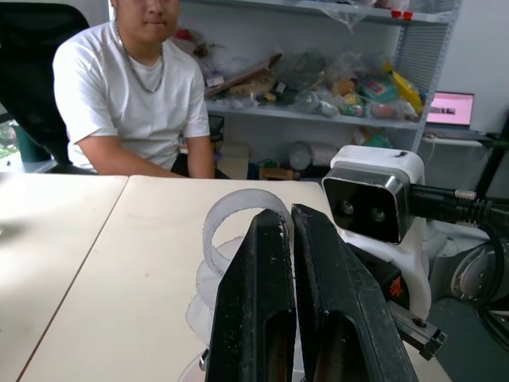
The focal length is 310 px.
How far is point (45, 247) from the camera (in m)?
0.40
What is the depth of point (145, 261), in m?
0.40
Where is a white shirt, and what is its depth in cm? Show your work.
Pixel: (131, 96)
Edge pixels: (55, 99), (203, 93)
Apparent size = sqrt((203 - 55)**2 + (99 - 93)**2) = 148 px
Physical size ~ 40.0 cm
Distance = focal length * physical size / apparent size = 310 * 40.0 / 148 = 83.8 cm
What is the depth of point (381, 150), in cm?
16.8
